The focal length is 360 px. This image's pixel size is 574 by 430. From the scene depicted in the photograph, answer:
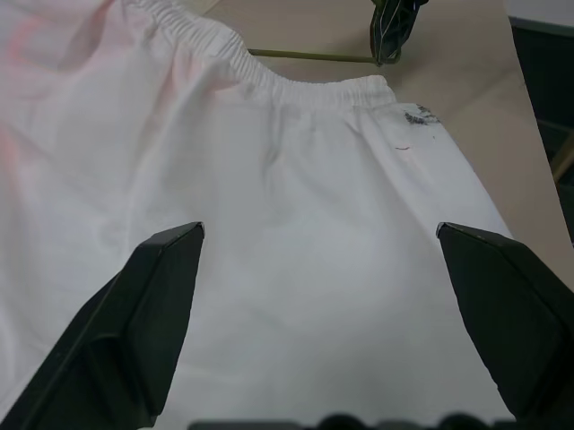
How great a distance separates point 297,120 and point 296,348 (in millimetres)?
162

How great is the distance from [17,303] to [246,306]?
0.367 ft

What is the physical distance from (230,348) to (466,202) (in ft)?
0.540

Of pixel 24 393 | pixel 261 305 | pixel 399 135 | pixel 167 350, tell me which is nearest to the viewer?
pixel 24 393

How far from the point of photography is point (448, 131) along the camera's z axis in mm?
274

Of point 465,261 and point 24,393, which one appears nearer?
point 24,393

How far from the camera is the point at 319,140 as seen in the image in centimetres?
24.8

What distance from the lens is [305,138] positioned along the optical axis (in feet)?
0.813

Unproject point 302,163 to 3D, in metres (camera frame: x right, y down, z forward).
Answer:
(0.011, -0.036, 0.234)

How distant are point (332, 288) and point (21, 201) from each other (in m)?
0.188

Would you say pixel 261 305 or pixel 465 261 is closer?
pixel 465 261

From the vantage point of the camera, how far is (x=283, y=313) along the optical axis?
0.572 ft

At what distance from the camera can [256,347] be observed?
16.3 centimetres

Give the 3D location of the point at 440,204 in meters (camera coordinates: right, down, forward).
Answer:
(0.096, -0.008, 0.216)

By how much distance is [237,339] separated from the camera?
16.4cm

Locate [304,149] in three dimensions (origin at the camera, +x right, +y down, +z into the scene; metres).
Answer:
(0.013, -0.047, 0.242)

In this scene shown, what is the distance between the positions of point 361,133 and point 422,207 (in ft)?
0.237

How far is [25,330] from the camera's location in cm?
16.3

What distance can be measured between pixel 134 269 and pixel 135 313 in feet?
0.036

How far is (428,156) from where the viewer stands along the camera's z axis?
0.241 metres

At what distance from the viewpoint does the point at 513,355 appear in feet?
0.233

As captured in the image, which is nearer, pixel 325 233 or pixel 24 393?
pixel 24 393

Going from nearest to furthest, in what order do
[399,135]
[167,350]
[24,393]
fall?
[24,393], [167,350], [399,135]
